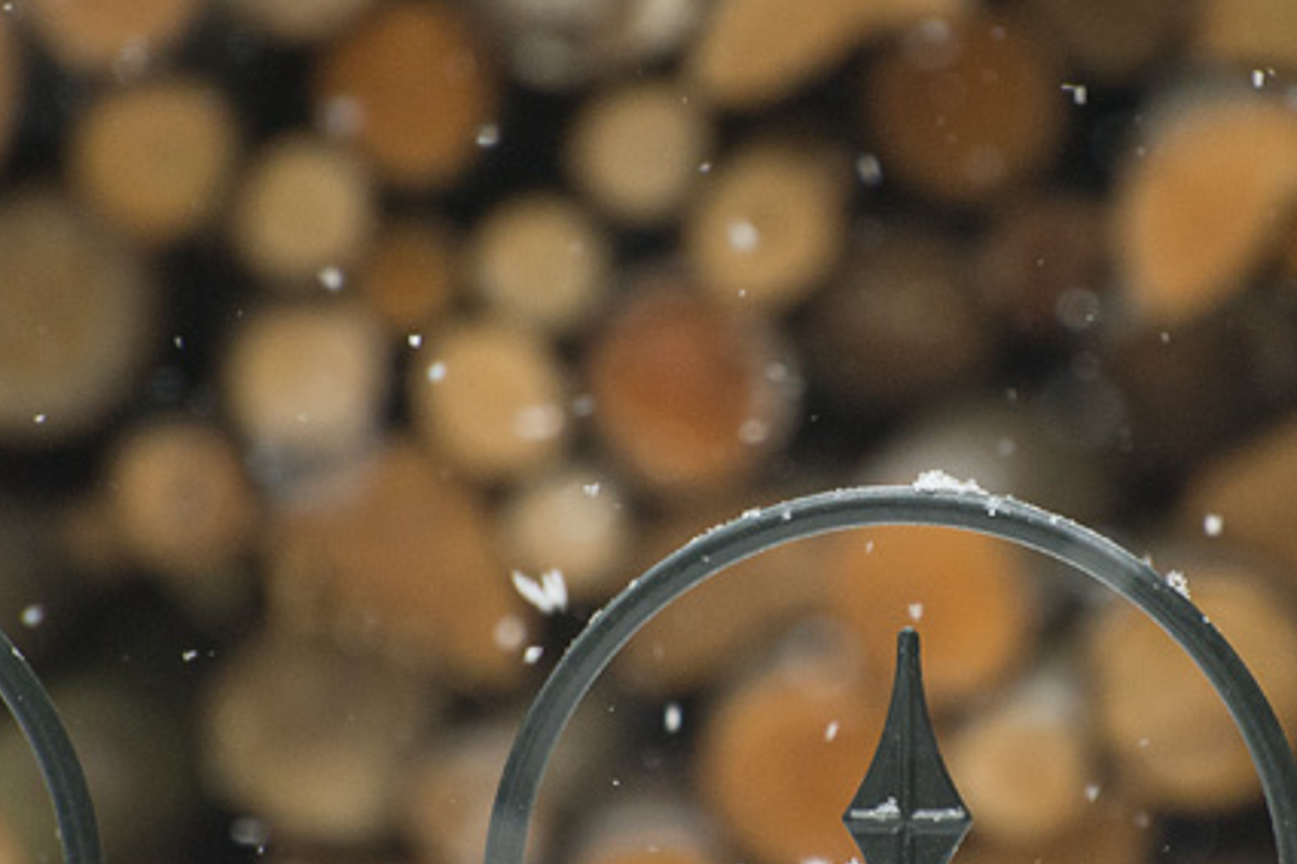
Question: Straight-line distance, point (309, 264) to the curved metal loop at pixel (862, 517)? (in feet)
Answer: 2.5 feet.

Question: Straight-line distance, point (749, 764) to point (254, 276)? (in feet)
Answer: 1.3 feet.

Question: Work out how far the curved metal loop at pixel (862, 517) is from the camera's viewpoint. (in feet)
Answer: 2.2 feet.

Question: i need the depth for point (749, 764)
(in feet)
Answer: 4.5 feet.

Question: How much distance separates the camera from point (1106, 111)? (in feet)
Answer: 4.5 feet.

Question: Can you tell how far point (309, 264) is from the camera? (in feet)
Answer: 4.5 feet.

